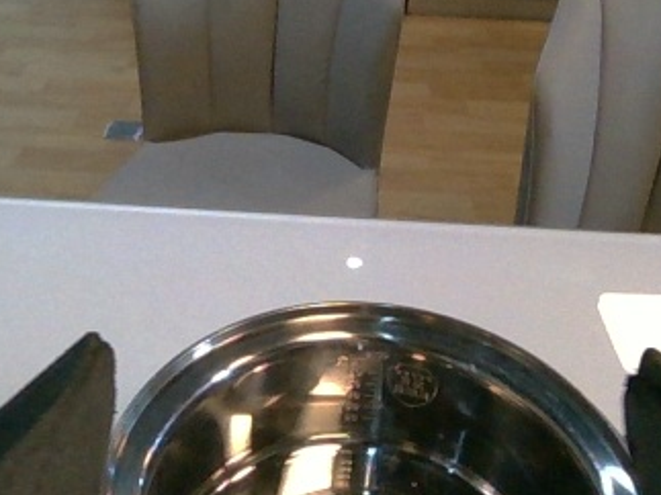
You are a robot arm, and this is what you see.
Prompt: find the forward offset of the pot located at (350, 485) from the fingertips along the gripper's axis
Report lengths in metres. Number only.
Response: 0.233

